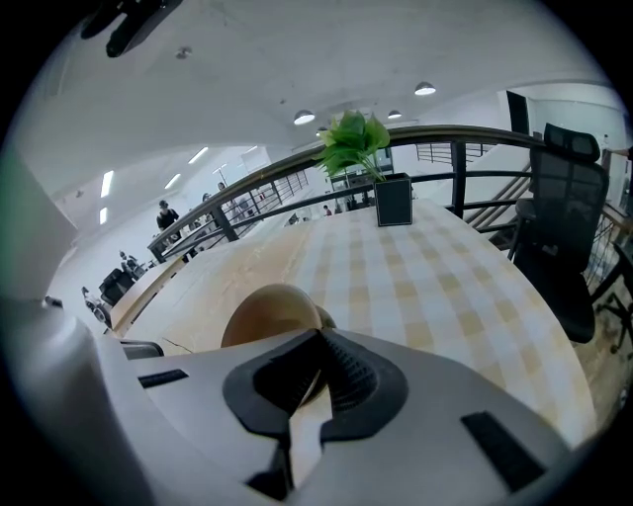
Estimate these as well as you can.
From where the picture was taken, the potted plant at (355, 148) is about 250 mm away.
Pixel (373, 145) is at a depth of 243 mm.
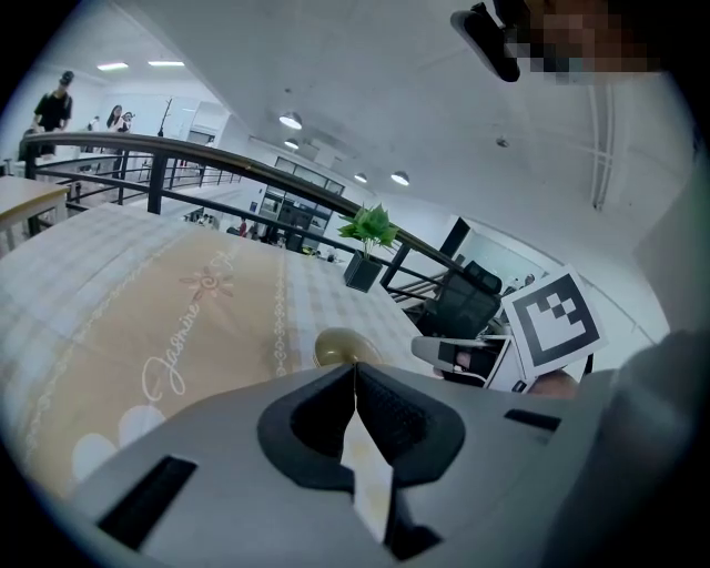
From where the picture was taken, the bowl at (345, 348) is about 294 mm away.
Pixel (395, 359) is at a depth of 367 mm.
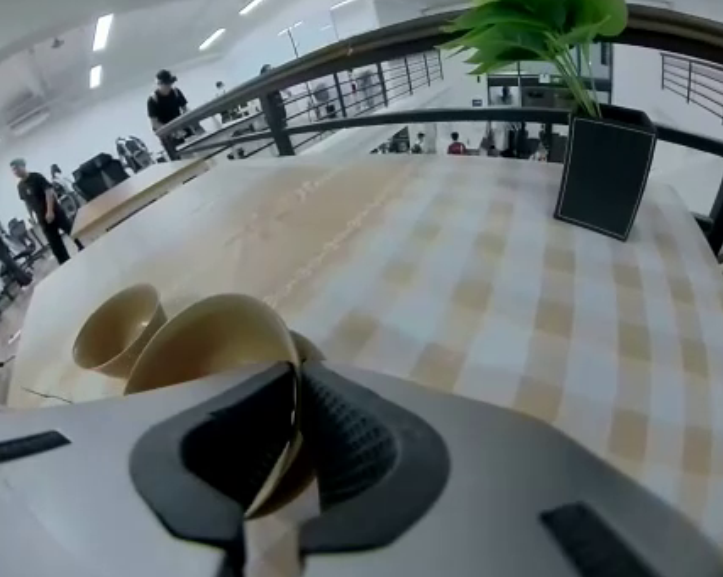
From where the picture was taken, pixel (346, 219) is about 343 mm away.
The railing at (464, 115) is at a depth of 539 mm.
